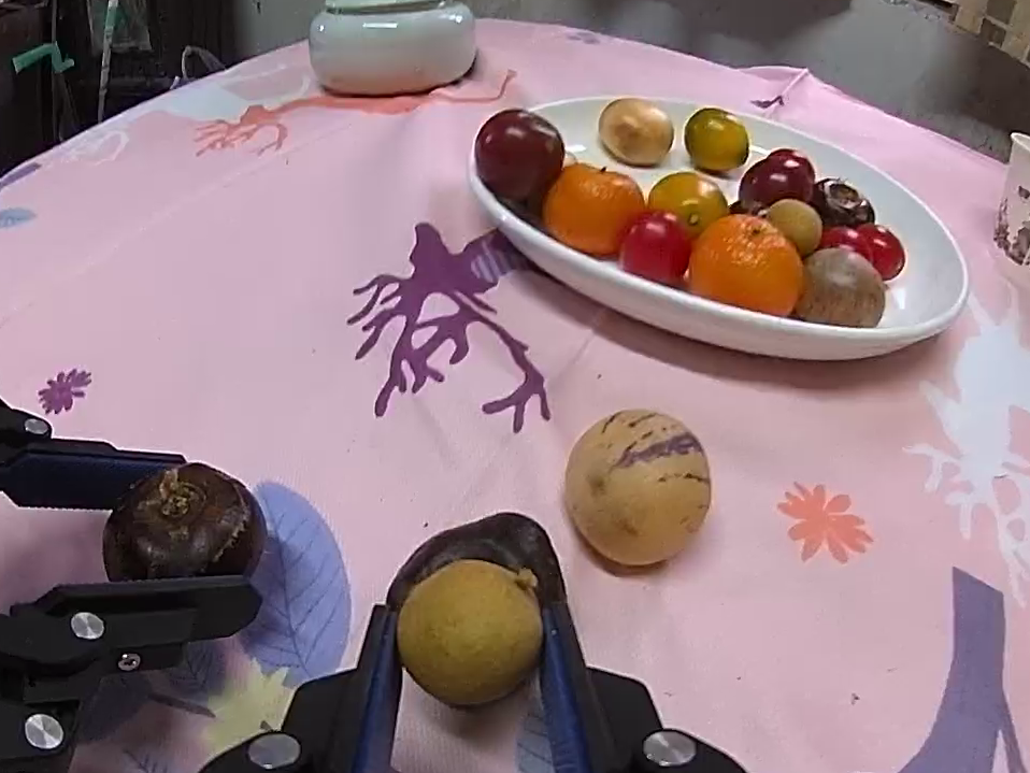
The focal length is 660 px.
Could a parallel gripper set to 6 cm close around the small yellow fruit?
Yes.
For my lab report, what is the width of the tan striped melon?
3.9 cm.
The small yellow fruit at (471, 633) is how far from the tan striped melon at (640, 502)?
7.1 cm.
